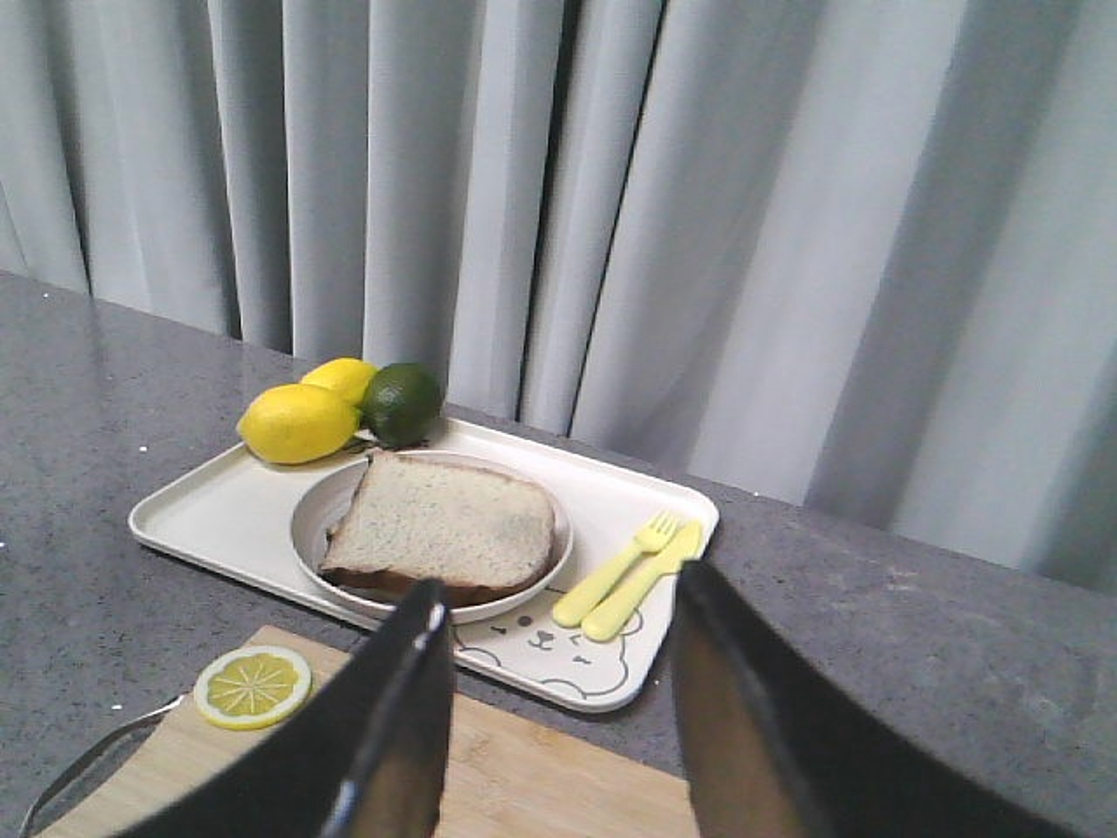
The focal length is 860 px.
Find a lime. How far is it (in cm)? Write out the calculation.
Pixel: (402, 405)
Endpoints: (363, 405), (440, 405)
Apparent span = 440 - 363 = 77 px
Actual span ≈ 6.3 cm
Depth = focal length × actual span / apparent span = 860 × 6.3 / 77 = 70.4 cm
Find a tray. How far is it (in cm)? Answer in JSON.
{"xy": [222, 515], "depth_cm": 62.4}
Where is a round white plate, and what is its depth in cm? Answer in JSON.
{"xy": [323, 505], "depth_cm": 61.8}
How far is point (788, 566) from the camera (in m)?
0.650
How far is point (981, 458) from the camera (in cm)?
70.4
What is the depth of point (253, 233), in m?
0.871
